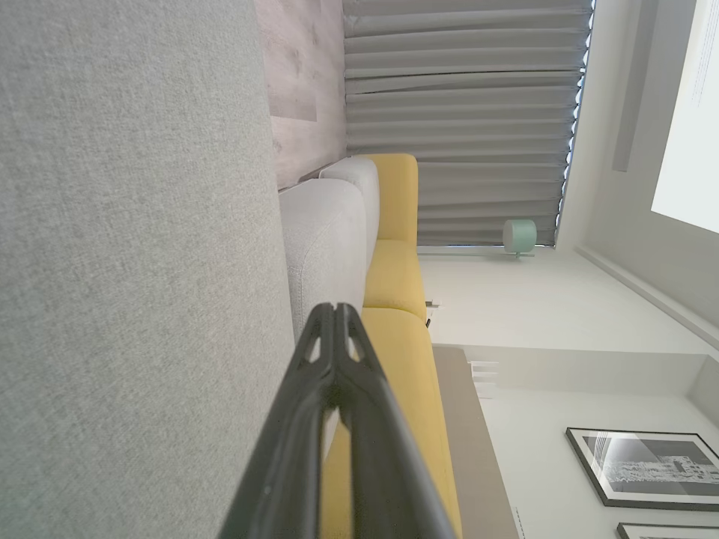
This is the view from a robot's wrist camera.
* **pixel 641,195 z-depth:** 2.92 m
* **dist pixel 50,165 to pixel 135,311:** 0.07 m
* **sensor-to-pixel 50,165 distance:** 0.11 m
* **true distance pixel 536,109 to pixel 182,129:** 3.80 m
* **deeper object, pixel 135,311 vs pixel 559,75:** pixel 559,75
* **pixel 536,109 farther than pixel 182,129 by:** 3.16 m
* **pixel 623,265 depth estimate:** 3.09 m
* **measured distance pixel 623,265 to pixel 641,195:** 0.56 m
